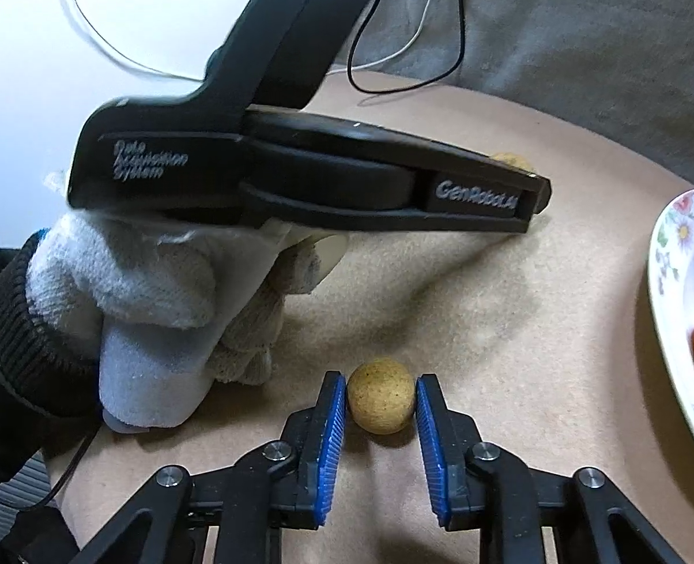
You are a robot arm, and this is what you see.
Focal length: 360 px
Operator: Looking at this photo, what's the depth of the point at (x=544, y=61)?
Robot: 19.5 cm, roughly.
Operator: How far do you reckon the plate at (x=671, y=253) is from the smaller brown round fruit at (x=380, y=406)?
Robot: 14.4 cm or so.
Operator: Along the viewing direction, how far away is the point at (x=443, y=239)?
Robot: It's 17.8 cm away.
